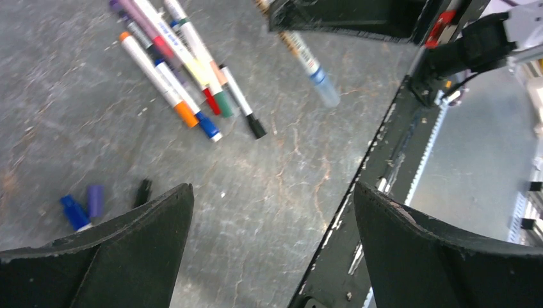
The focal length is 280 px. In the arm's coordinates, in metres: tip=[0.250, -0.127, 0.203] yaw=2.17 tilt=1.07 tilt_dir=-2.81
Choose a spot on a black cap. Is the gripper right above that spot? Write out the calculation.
Black cap: pixel (259, 131)
Where the gripper would land: (200, 189)
Offset right in the image ≈ 0.071 m
Offset up in the image ≈ 0.074 m
Image right, in the arm's axes = (cos(yaw), sin(yaw)) = (cos(2.17), sin(2.17)) = (-0.564, 0.826)
Image up, in the arm's axes = (-sin(yaw), cos(yaw)) = (-0.826, -0.564)
Move = offset right × image right + offset up × image up = 0.071 × (-0.564, 0.826) + 0.074 × (-0.826, -0.564) = (-0.101, 0.017) m
New position = tip + move = (0.250, -0.127) + (-0.101, 0.017) = (0.149, -0.110) m
Distance to move = √((-0.101)² + 0.017²) = 0.102 m
Lined up (within 0.02 m)? 0.102 ≥ 0.02, so no
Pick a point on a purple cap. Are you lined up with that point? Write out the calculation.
Purple cap: pixel (95, 189)
Where the gripper would land: (200, 189)
Offset right in the image ≈ -0.105 m
Offset up in the image ≈ 0.000 m
Image right, in the arm's axes = (cos(yaw), sin(yaw)) = (cos(2.17), sin(2.17)) = (-0.564, 0.826)
Image up, in the arm's axes = (-sin(yaw), cos(yaw)) = (-0.826, -0.564)
Move = offset right × image right + offset up × image up = -0.105 × (-0.564, 0.826) + 0.000 × (-0.826, -0.564) = (0.059, -0.087) m
New position = tip + move = (0.250, -0.127) + (0.059, -0.087) = (0.309, -0.214) m
Distance to move = √(0.059² + (-0.087)²) = 0.105 m
Lined up (within 0.02 m)? 0.105 ≥ 0.02, so no
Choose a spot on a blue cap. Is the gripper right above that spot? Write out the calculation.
Blue cap: pixel (74, 212)
Where the gripper would land: (200, 189)
Offset right in the image ≈ -0.119 m
Offset up in the image ≈ -0.020 m
Image right, in the arm's axes = (cos(yaw), sin(yaw)) = (cos(2.17), sin(2.17)) = (-0.564, 0.826)
Image up, in the arm's axes = (-sin(yaw), cos(yaw)) = (-0.826, -0.564)
Move = offset right × image right + offset up × image up = -0.119 × (-0.564, 0.826) + (-0.020) × (-0.826, -0.564) = (0.084, -0.087) m
New position = tip + move = (0.250, -0.127) + (0.084, -0.087) = (0.334, -0.214) m
Distance to move = √(0.084² + (-0.087)²) = 0.121 m
Lined up (within 0.02 m)? 0.121 ≥ 0.02, so no
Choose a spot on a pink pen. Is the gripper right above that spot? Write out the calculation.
Pink pen: pixel (134, 13)
Where the gripper would land: (200, 189)
Offset right in the image ≈ -0.079 m
Offset up in the image ≈ 0.192 m
Image right, in the arm's axes = (cos(yaw), sin(yaw)) = (cos(2.17), sin(2.17)) = (-0.564, 0.826)
Image up, in the arm's axes = (-sin(yaw), cos(yaw)) = (-0.826, -0.564)
Move = offset right × image right + offset up × image up = -0.079 × (-0.564, 0.826) + 0.192 × (-0.826, -0.564) = (-0.114, -0.174) m
New position = tip + move = (0.250, -0.127) + (-0.114, -0.174) = (0.136, -0.301) m
Distance to move = √((-0.114)² + (-0.174)²) = 0.208 m
Lined up (within 0.02 m)? 0.208 ≥ 0.02, so no
